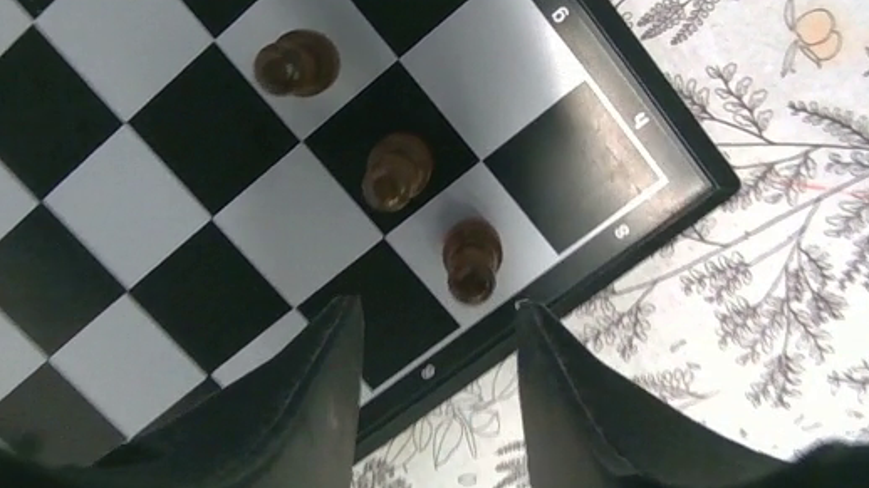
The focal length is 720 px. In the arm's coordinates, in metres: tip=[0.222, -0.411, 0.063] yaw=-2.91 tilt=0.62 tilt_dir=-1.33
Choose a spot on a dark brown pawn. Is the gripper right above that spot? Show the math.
Dark brown pawn: at (472, 242)
Going straight down, the gripper lands at: (444, 293)
Offset right in the image ≈ 0.006 m
Offset up in the image ≈ 0.008 m
Image right, in the arm's axes = (cos(yaw), sin(yaw)) = (cos(-2.91), sin(-2.91)) = (-0.973, -0.230)
Image up, in the arm's axes = (-sin(yaw), cos(yaw)) = (0.230, -0.973)
Move = offset right × image right + offset up × image up = 0.006 × (-0.973, -0.230) + 0.008 × (0.230, -0.973) = (-0.004, -0.009) m
Target = tip + move = (0.222, -0.411) + (-0.004, -0.009) = (0.218, -0.420) m
Distance to move = √((-0.004)² + (-0.009)²) = 0.010 m
Lined up (within 0.02 m)? 0.010 < 0.02, so yes
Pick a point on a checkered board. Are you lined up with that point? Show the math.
Checkered board: at (71, 223)
Going straight down, the gripper lands at: (444, 293)
Offset right in the image ≈ -0.098 m
Offset up in the image ≈ 0.009 m
Image right, in the arm's axes = (cos(yaw), sin(yaw)) = (cos(-2.91), sin(-2.91)) = (-0.973, -0.230)
Image up, in the arm's axes = (-sin(yaw), cos(yaw)) = (0.230, -0.973)
Move = offset right × image right + offset up × image up = -0.098 × (-0.973, -0.230) + 0.009 × (0.230, -0.973) = (0.097, 0.014) m
Target = tip + move = (0.222, -0.411) + (0.097, 0.014) = (0.319, -0.397) m
Distance to move = √(0.097² + 0.014²) = 0.098 m
Lined up (within 0.02 m)? 0.098 ≥ 0.02, so no
